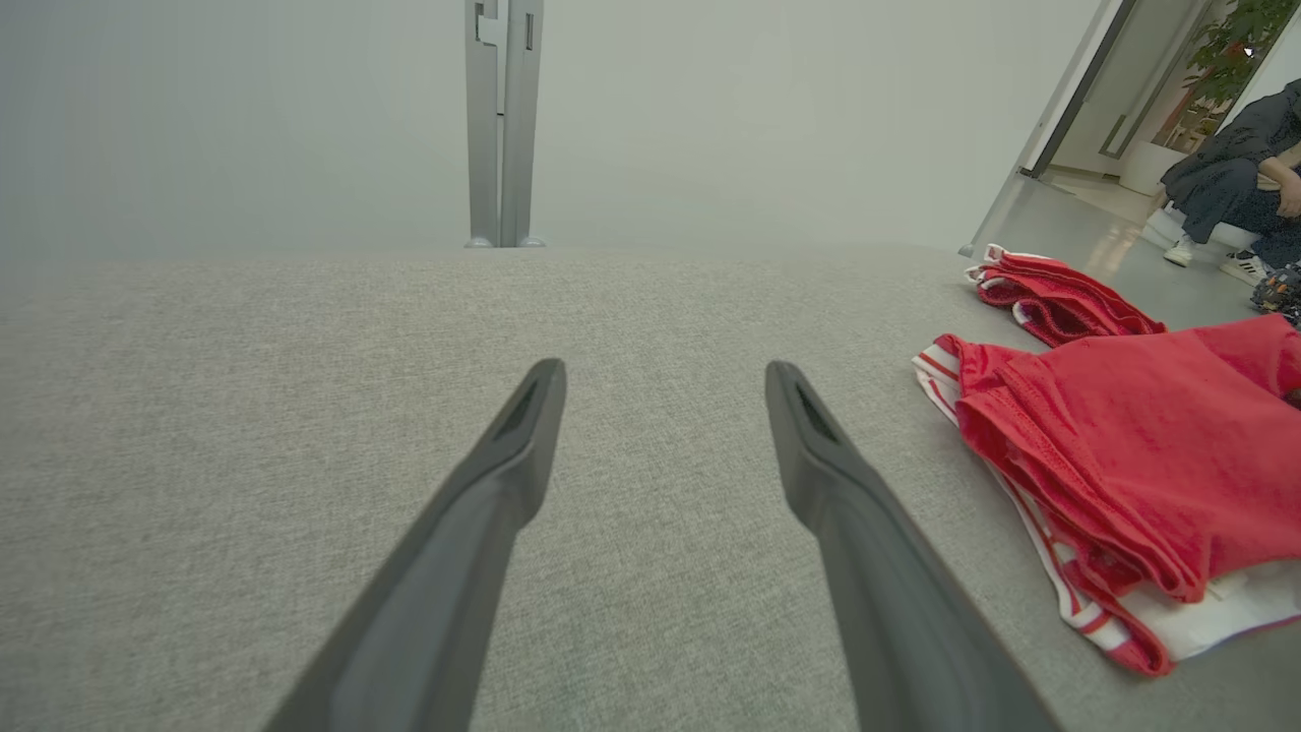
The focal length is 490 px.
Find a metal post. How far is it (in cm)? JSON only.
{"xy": [503, 123], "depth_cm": 57.6}
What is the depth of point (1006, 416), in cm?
22.7
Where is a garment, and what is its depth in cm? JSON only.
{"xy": [1127, 447], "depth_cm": 21.9}
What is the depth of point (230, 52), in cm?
44.1
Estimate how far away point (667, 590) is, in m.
0.164
